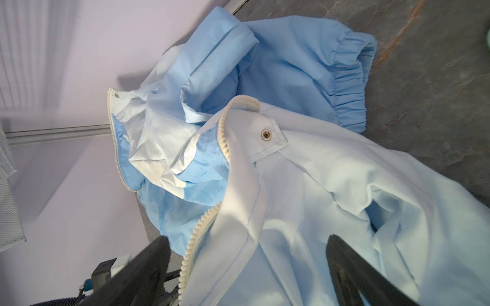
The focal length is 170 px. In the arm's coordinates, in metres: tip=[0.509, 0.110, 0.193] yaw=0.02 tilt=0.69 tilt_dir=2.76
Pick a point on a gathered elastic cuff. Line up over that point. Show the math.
Gathered elastic cuff: pixel (347, 87)
Where the gripper would land: (303, 186)
Error right in the picture ≈ 0.020 m
Error up in the picture ≈ 0.091 m
Picture right, in the arm's axes = (cos(yaw), sin(yaw)) = (cos(0.02), sin(0.02)) = (1.000, 0.020)
Picture up, in the arm's axes = (-sin(yaw), cos(yaw)) = (-0.020, 1.000)
Move = error right × picture right + error up × picture up = 0.020 × (1.000, 0.020) + 0.091 × (-0.020, 1.000) = (0.018, 0.091) m
New position = tip + move = (0.509, 0.110) + (0.018, 0.091) = (0.527, 0.201) m
Distance to move = √(0.018² + 0.091²) = 0.093 m
Lined up before the move (within 0.02 m)? 0.093 ≥ 0.02, so no
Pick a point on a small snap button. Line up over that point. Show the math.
Small snap button: pixel (265, 135)
Where the gripper would land: (303, 186)
Error right in the picture ≈ -0.033 m
Error up in the picture ≈ 0.046 m
Picture right, in the arm's axes = (cos(yaw), sin(yaw)) = (cos(0.02), sin(0.02)) = (1.000, 0.020)
Picture up, in the arm's axes = (-sin(yaw), cos(yaw)) = (-0.020, 1.000)
Move = error right × picture right + error up × picture up = -0.033 × (1.000, 0.020) + 0.046 × (-0.020, 1.000) = (-0.034, 0.045) m
New position = tip + move = (0.509, 0.110) + (-0.034, 0.045) = (0.475, 0.155) m
Distance to move = √((-0.034)² + 0.045²) = 0.056 m
Lined up before the move (within 0.02 m)? 0.056 ≥ 0.02, so no
